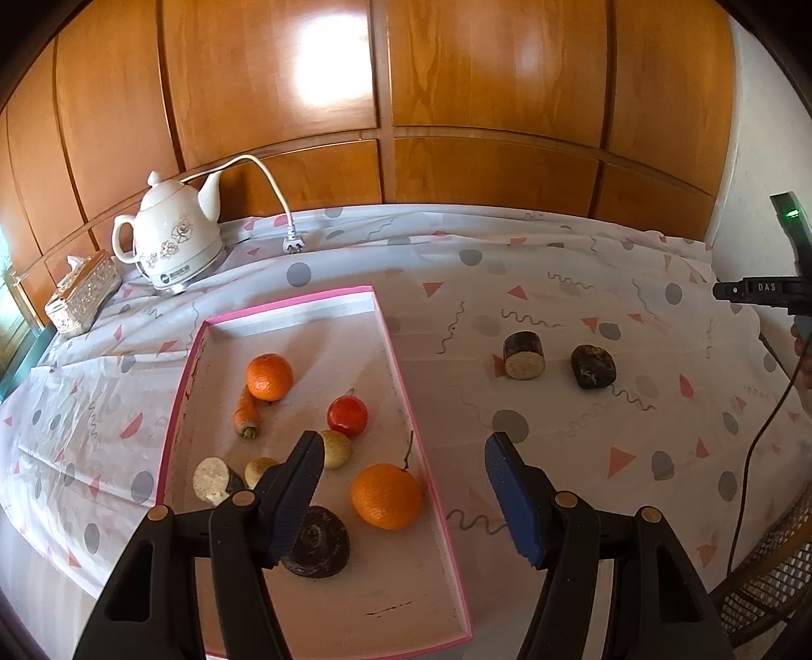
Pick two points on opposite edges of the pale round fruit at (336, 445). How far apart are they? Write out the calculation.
Physical size ≈ 2.4 cm
Opposite edges: (335, 431), (339, 468)
Size in the image = √((339 - 335)² + (468 - 431)²) = 37 px
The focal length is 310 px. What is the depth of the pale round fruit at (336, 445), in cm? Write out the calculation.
Depth = focal length · physical size / size in the image = 310 · 2.4 / 37 = 20.1 cm
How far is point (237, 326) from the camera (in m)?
0.294
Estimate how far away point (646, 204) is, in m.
0.437
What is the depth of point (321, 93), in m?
0.342
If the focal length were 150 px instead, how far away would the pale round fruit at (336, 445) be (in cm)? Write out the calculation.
Depth = focal length · physical size / size in the image = 150 · 2.4 / 37 = 9.7 cm
